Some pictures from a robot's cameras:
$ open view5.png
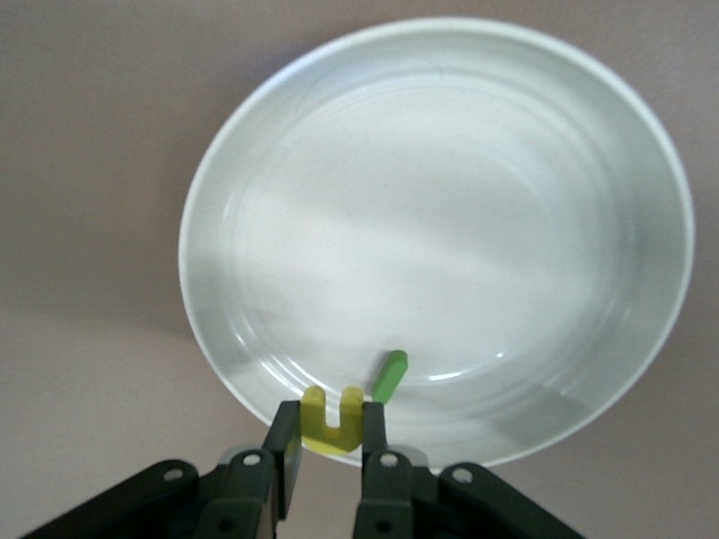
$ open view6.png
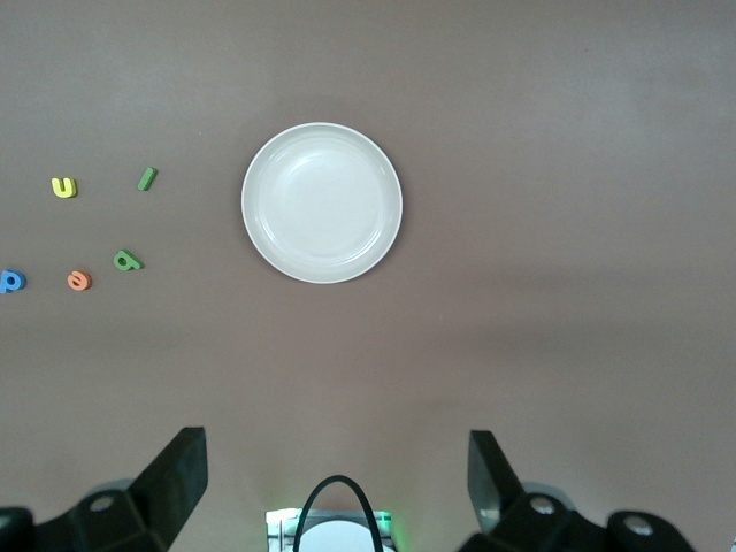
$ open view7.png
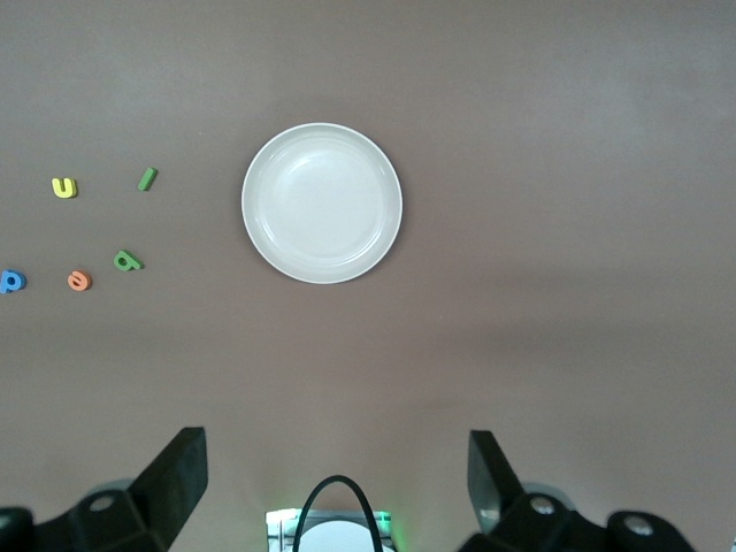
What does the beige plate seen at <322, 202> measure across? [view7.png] About 7.9 in across.
